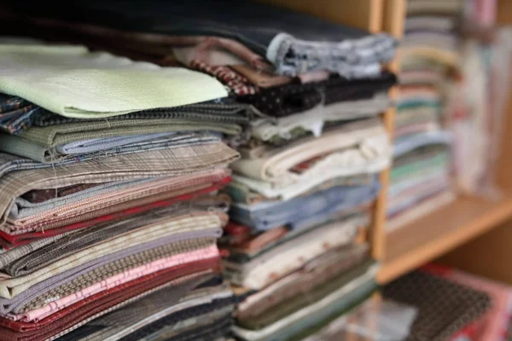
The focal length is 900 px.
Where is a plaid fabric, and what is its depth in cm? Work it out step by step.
Pixel: (119, 129)
Edge pixels: (20, 135), (239, 125)
Apparent size = √((239 − 20)² + (135 − 125)²) = 219 px
True size ≈ 23.2 cm
Distance = focal length × true size / apparent size = 900 × 23.2 / 219 = 95.3 cm
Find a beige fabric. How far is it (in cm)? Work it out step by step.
Pixel: (330, 144)
Edge pixels: (236, 171), (388, 137)
Apparent size = √((388 − 236)² + (171 − 137)²) = 156 px
True size ≈ 21.7 cm
Distance = focal length × true size / apparent size = 900 × 21.7 / 156 = 125.2 cm
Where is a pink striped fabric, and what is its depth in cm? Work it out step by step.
Pixel: (115, 283)
Edge pixels: (9, 319), (216, 247)
Apparent size = √((216 − 9)² + (319 − 247)²) = 219 px
True size ≈ 24.3 cm
Distance = focal length × true size / apparent size = 900 × 24.3 / 219 = 99.9 cm
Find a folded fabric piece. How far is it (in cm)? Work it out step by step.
Pixel: (90, 239)
Edge pixels: (3, 269), (225, 203)
Apparent size = √((225 − 3)² + (269 − 203)²) = 232 px
True size ≈ 24.8 cm
Distance = focal length × true size / apparent size = 900 × 24.8 / 232 = 96.2 cm
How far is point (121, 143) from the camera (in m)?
0.986
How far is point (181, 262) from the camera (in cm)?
108.6
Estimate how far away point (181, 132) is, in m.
1.063
